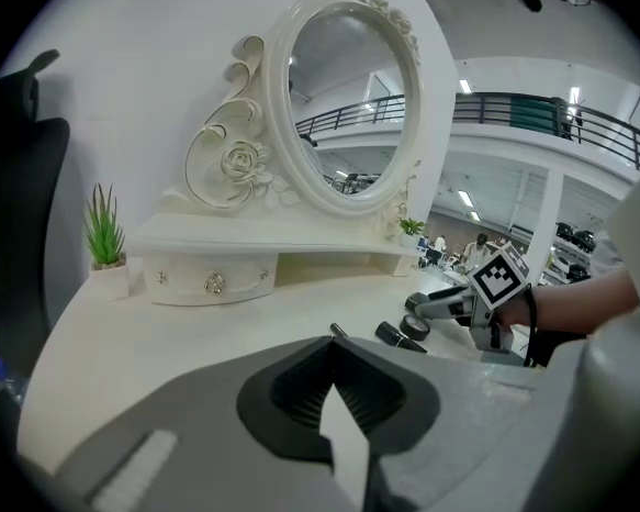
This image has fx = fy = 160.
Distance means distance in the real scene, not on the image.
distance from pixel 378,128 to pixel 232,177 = 411.5 centimetres
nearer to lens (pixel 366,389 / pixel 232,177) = pixel 366,389
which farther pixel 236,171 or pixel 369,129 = pixel 369,129
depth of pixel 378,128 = 298.9 centimetres
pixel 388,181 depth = 47.4 centimetres
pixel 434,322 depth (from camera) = 28.2 centimetres
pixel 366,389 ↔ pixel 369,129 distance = 444.5 centimetres
